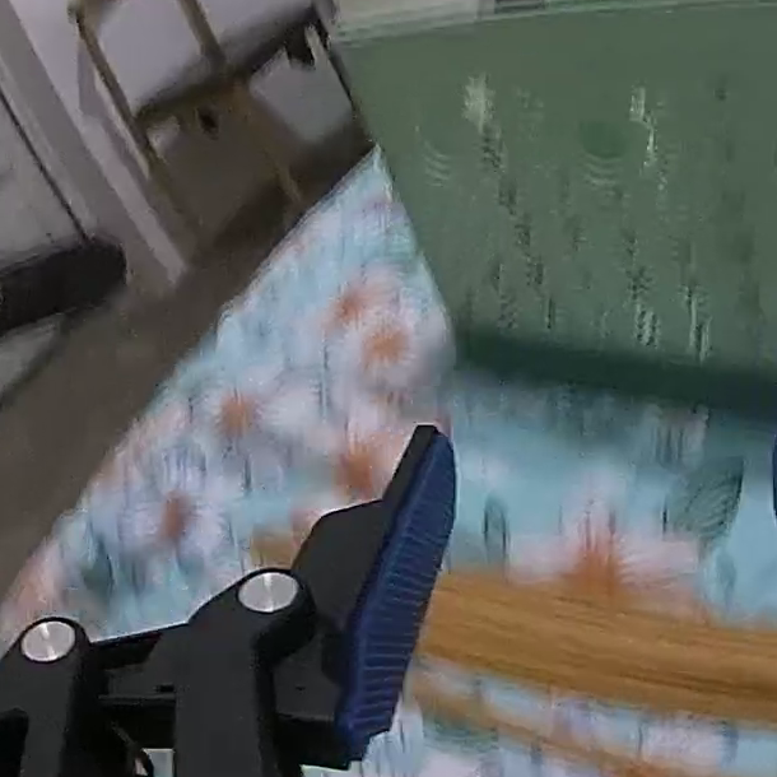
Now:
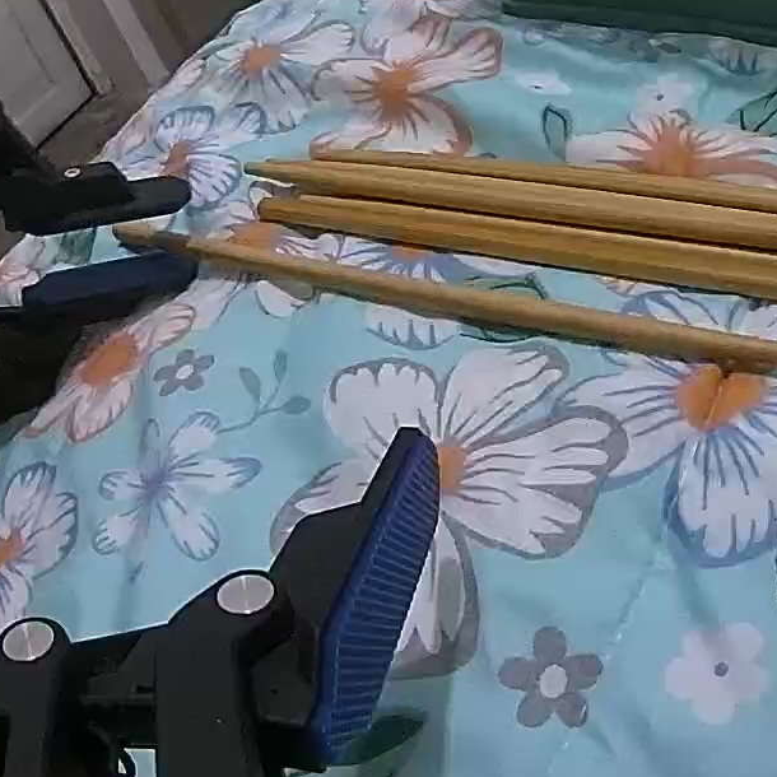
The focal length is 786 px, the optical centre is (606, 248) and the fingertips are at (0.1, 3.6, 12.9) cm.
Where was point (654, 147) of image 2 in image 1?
[580, 559]
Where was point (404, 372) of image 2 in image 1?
[382, 773]
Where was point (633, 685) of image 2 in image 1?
out of view
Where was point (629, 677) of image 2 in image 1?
out of view
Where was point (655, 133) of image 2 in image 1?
[582, 541]
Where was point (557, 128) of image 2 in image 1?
[497, 528]
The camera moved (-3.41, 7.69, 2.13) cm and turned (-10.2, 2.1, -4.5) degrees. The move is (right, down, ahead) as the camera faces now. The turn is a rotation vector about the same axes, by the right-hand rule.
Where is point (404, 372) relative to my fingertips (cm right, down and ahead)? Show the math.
In image 1: (382, 773)
Lens distortion: too large to triangulate
Depth by eye: about 17.7 cm
Right of the camera: about -4.7 cm
Down from the camera: about 2.9 cm
From the fingertips = (right, down, depth) - fingertips = (-4.7, 2.9, 17.7) - (0.1, 3.6, 12.9) = (-4.8, -0.7, 4.8) cm
Between the fingers? no
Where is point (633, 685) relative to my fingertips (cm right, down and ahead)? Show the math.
In image 1: out of view, so can't triangulate
Depth by eye: about 11.8 cm
Right of the camera: about 0.5 cm
Down from the camera: about 7.4 cm
From the fingertips = (right, down, depth) - fingertips = (0.5, 7.4, 11.8) - (0.1, 3.6, 12.9) = (0.4, 3.8, -1.1) cm
Between the fingers? no
